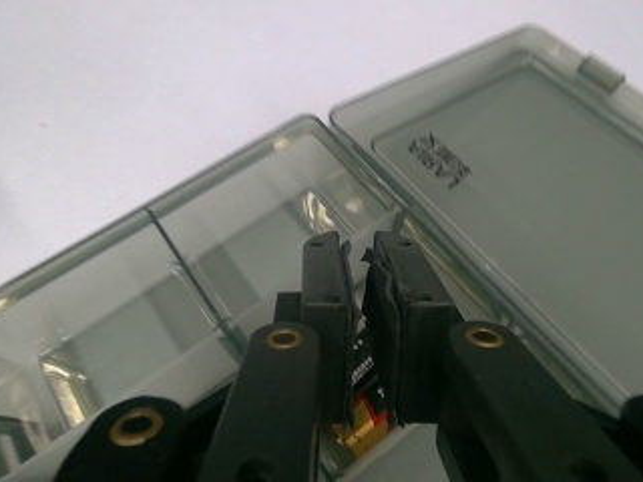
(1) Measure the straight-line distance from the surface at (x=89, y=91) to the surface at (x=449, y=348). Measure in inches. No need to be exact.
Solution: 9
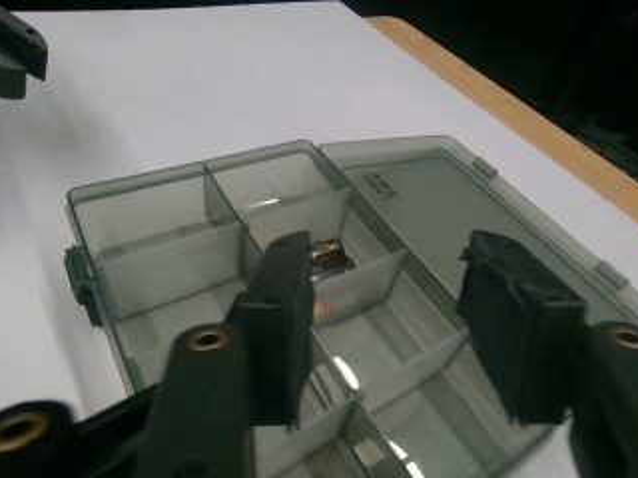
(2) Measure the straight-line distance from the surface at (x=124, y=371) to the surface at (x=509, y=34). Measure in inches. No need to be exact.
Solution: 60
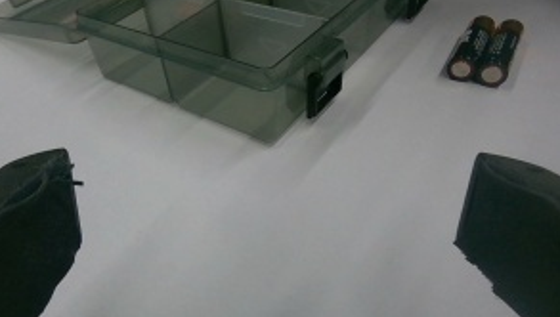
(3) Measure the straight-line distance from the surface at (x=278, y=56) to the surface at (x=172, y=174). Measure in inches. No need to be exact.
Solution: 3
